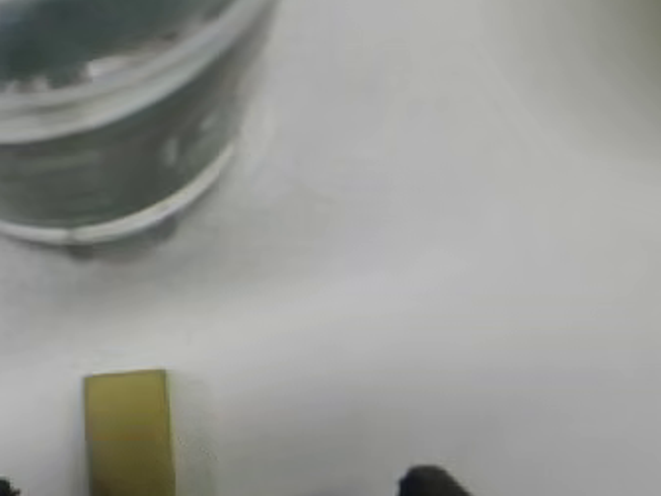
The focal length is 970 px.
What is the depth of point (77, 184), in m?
0.104
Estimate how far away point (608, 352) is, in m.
0.153
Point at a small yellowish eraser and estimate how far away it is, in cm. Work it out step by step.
Location: (125, 406)
Endpoints: (92, 486), (174, 479)
Size in the image = sqrt((174 - 92)^2 + (486 - 479)^2) = 82 px
Physical size ≈ 1.1 cm
Depth = focal length * physical size / size in the image = 970 * 1.1 / 82 = 13.0 cm
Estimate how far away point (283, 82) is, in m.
0.153
